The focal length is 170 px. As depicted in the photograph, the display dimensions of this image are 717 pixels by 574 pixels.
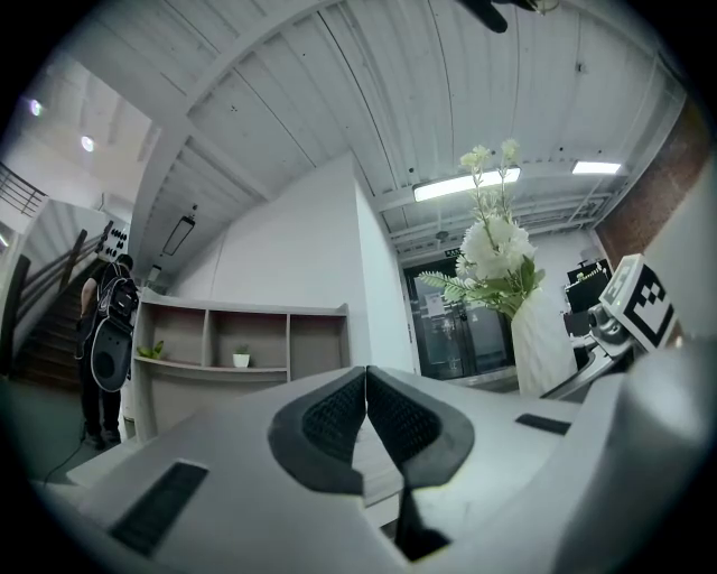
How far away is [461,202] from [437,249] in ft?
3.305

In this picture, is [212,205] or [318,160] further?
[212,205]

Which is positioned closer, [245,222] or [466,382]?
[245,222]

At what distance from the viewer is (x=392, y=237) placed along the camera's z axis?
257.6 centimetres

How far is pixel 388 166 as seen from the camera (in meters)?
1.603

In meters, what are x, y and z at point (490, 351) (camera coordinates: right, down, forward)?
(2.362, 1.204, 2.547)

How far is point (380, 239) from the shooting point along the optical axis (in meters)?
1.684

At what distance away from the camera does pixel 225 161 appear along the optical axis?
108.7 cm

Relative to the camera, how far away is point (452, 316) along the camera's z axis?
2.988 meters

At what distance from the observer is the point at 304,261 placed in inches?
44.56

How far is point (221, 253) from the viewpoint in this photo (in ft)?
6.056

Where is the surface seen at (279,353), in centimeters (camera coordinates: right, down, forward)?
(-35.4, 29.5, 66.5)

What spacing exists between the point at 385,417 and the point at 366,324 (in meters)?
0.757

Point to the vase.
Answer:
(537, 349)

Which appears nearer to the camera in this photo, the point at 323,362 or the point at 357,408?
the point at 357,408

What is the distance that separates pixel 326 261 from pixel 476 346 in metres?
3.121

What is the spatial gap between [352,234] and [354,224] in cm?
7.9

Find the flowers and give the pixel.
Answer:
[493, 252]

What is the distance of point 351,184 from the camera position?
1.221 m
